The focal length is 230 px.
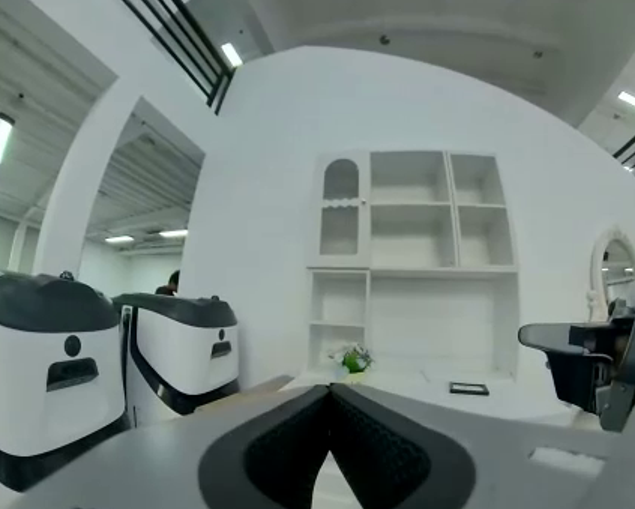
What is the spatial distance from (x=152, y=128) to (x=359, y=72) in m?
1.853

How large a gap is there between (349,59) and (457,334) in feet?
8.180

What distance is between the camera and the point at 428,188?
4.204ft

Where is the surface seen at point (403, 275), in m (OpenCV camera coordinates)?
(0.441, 0.107, 1.116)

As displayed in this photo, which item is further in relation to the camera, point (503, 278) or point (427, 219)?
point (427, 219)

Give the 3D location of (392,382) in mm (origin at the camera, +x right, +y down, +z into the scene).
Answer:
(330, 568, 885)

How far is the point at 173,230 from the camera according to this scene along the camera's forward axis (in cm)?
426.2

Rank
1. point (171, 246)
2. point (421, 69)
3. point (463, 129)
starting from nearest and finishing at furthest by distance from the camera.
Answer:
point (463, 129) → point (421, 69) → point (171, 246)

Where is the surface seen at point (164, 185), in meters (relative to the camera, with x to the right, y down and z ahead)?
(-2.271, -1.042, 2.985)

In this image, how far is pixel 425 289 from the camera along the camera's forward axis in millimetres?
1149

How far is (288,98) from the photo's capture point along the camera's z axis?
1.848 meters

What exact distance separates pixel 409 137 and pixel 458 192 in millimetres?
518

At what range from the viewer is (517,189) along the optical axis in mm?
1092

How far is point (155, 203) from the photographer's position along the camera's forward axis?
11.481 feet

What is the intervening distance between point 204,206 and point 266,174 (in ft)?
1.952

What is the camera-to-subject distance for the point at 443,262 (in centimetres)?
109.9

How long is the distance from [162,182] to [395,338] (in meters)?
3.547

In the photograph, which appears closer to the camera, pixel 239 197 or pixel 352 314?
pixel 352 314

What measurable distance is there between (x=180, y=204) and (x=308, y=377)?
12.600 ft

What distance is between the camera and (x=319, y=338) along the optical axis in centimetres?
117.6

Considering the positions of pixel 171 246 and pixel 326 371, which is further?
pixel 171 246

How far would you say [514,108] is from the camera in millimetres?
1243

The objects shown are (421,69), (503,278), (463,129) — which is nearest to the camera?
(503,278)
